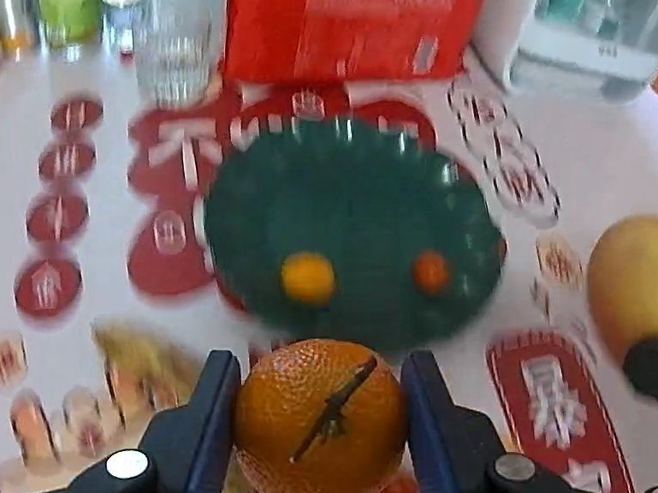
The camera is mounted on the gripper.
Prompt: Is the smaller orange fruit at pixel x=308, y=274 slimmer than 2.4 inches? (Y/N)
Response: Y.

Prompt: Considering the location of the green plate at pixel x=341, y=189, what displacement along the camera's left/right, up/down and forward/back would the smaller orange fruit at pixel x=308, y=274 need to reach it? (in inches) Use signs: + is right and up and forward.
Response: [1.1, 2.6, 3.4]

